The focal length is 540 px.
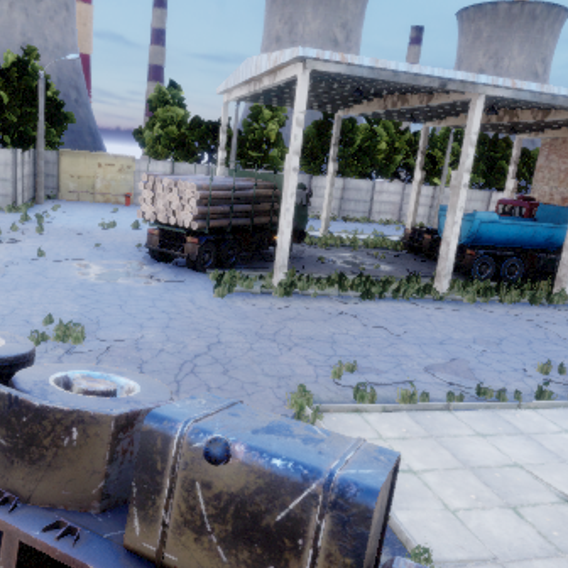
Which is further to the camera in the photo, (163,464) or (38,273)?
(38,273)

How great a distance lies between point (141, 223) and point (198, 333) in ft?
68.1

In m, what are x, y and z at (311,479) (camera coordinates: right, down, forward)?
(0.13, 0.99, 2.77)

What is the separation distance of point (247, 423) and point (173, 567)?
0.90 m

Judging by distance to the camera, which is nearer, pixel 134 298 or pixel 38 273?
pixel 134 298

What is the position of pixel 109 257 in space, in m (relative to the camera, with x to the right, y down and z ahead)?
(-7.38, -1.10, 22.10)

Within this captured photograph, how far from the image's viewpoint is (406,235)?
3279 cm

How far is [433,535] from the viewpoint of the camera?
23.7 feet

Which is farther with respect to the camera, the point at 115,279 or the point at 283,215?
the point at 283,215

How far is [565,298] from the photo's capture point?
24.1m

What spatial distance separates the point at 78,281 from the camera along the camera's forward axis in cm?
1777

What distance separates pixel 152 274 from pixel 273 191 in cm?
686

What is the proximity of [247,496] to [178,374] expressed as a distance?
8.71 meters

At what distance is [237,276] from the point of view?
20061 millimetres

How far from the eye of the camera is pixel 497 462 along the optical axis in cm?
948

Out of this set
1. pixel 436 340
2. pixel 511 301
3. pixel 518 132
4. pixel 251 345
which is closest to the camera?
pixel 251 345

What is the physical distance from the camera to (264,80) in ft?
75.5

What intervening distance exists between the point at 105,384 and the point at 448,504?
19.2 ft

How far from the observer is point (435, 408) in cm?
1120

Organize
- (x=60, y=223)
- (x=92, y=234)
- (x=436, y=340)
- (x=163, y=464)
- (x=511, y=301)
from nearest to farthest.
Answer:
(x=163, y=464) → (x=436, y=340) → (x=511, y=301) → (x=92, y=234) → (x=60, y=223)

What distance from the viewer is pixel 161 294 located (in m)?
17.4

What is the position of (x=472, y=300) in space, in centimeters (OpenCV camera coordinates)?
(711, 61, 2141)

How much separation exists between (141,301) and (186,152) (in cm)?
3366
